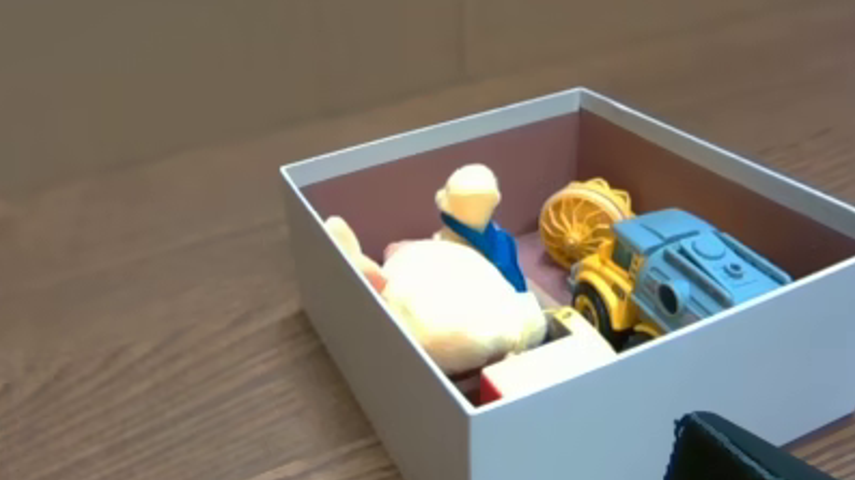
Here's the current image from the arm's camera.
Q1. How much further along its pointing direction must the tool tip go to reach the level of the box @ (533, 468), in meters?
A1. 0.092 meters

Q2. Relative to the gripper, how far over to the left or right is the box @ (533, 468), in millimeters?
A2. right: 65 millimeters

